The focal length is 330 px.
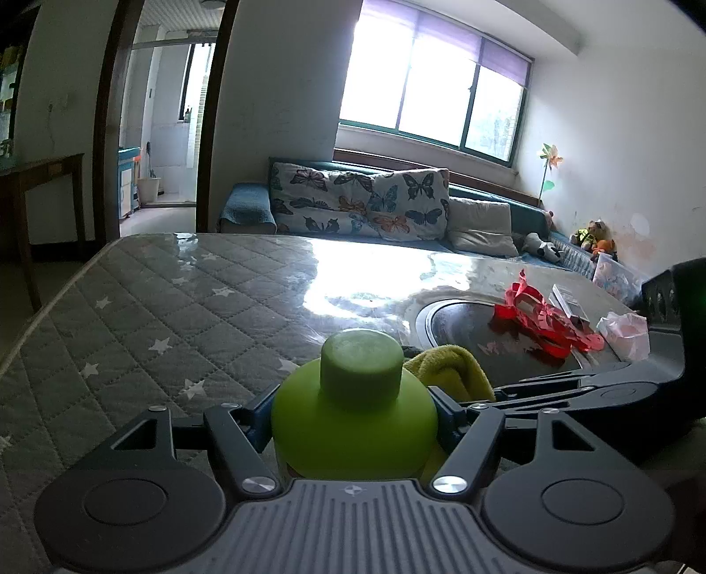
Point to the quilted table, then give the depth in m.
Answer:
[132,318], 0.291 m

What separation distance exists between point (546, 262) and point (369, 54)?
229.0 cm

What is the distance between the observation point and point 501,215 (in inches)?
83.07

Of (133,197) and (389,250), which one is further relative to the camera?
(133,197)

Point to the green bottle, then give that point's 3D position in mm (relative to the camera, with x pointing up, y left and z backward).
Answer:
(353, 419), at (-35, 0, -103)

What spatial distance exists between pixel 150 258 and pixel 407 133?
2.800 m

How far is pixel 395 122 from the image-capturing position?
257.3 centimetres

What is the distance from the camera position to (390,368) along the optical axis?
0.101m

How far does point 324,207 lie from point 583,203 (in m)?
2.099

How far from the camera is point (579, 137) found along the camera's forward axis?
6.645 feet

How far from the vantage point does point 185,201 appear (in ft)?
10.286

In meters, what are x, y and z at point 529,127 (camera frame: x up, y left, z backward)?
(1.851, -1.762, -2.584)

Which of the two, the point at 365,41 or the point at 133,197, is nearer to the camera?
the point at 365,41

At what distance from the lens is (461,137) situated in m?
2.728

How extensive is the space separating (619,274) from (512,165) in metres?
1.784

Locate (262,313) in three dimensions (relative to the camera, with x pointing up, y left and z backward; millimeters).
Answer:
(-3, 100, -349)

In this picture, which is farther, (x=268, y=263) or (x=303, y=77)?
(x=303, y=77)

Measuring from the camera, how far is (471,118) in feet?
8.694

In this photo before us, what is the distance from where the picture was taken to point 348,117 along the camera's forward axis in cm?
248.5
